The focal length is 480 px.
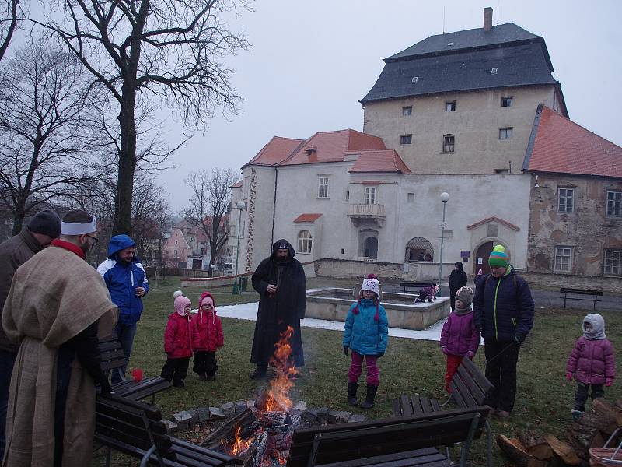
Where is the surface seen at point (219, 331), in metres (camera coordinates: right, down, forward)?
(-1.28, 1.37, 6.80)

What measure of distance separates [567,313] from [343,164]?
24953 millimetres

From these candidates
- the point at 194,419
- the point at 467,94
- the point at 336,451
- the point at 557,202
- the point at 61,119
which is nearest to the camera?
the point at 336,451

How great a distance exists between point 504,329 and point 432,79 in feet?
123

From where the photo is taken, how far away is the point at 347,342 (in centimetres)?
610

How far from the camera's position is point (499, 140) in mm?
37312

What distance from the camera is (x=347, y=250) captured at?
125 ft

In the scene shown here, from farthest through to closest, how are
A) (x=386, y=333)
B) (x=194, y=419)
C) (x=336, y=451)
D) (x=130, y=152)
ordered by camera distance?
(x=130, y=152), (x=386, y=333), (x=194, y=419), (x=336, y=451)

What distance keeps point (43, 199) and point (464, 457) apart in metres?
17.5

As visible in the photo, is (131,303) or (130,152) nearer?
(131,303)

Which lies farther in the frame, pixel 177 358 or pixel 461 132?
pixel 461 132

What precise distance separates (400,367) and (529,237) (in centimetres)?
2613

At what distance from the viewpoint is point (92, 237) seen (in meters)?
3.58

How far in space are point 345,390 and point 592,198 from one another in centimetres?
2973

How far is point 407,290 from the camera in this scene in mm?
22781

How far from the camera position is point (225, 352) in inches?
349

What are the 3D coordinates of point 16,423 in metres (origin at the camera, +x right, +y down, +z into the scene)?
(-1.81, 1.17, 2.98)

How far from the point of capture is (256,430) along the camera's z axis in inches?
186

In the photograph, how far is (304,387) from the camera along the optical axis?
675cm

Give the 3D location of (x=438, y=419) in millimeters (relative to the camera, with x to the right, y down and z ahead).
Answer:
(858, 1252, 3271)

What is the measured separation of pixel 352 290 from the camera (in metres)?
16.6

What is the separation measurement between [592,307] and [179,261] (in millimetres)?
58432
